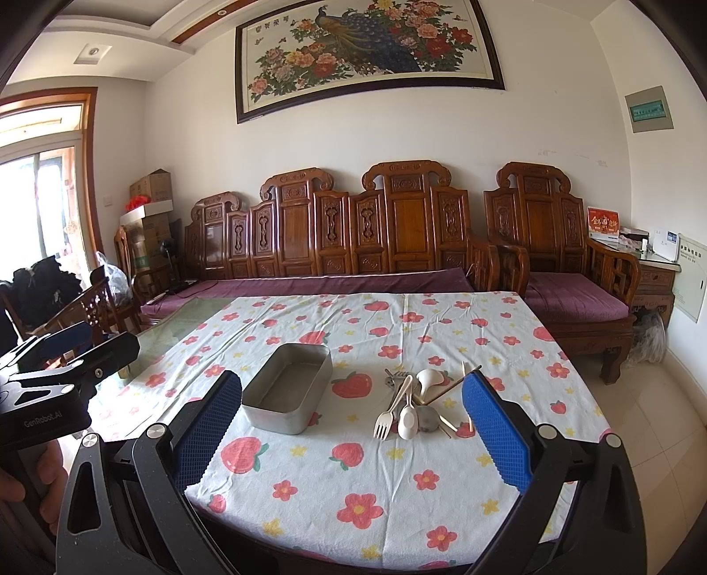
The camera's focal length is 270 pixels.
What's the camera's distance to the spot at pixel (439, 441) (meters)? Round it. Return JSON.
Answer:
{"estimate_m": 0.4}
How far apart are the spot at pixel (497, 475) and the spot at pixel (157, 233) in real space, point to point (meters)? Round it. Return JSON.
Answer:
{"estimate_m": 2.4}
In this picture, how far from the camera is the spot at pixel (198, 138) (meters)? Round it. Return JSON.
Answer:
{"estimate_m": 1.7}
